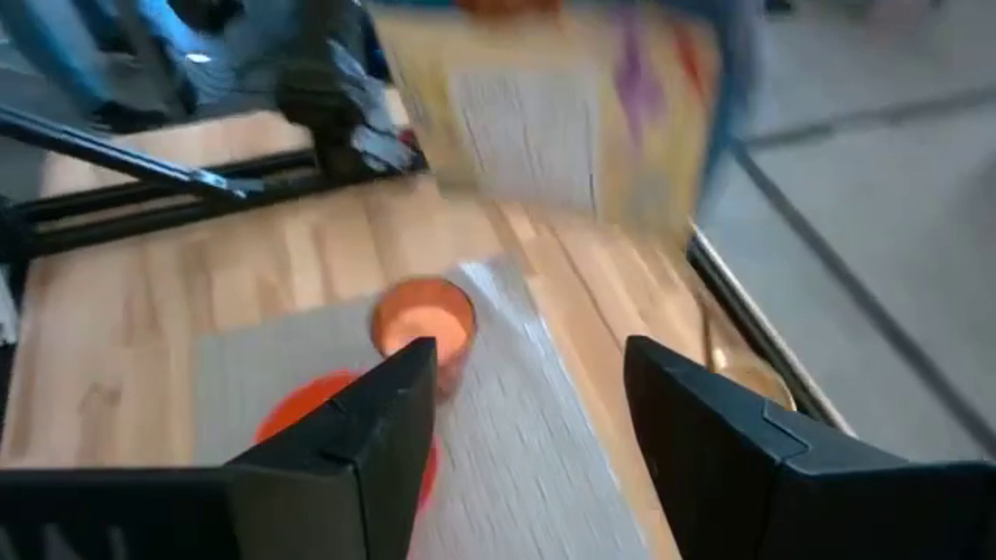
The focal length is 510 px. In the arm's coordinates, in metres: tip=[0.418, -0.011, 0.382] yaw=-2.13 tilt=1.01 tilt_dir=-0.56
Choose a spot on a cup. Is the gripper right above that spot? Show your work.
Cup: at (424, 318)
Spot straight below the gripper: below the picture
Offset right in the picture ≈ -0.076 m
Offset up in the picture ≈ 0.204 m
Picture right, in the arm's axes = (cos(yaw), sin(yaw)) = (cos(-2.13), sin(-2.13)) = (-0.531, -0.848)
Picture up, in the arm's axes = (-sin(yaw), cos(yaw)) = (0.848, -0.531)
Move = offset right * picture right + offset up * picture up = -0.076 * (-0.531, -0.848) + 0.204 * (0.848, -0.531) = (0.213, -0.044) m
Goal = tip + move = (0.418, -0.011) + (0.213, -0.044) = (0.631, -0.055) m
Length of the move = sqrt(0.213^2 + (-0.044)^2) = 0.217 m
Lined up (within 0.02 m)? 0.217 >= 0.02, so no
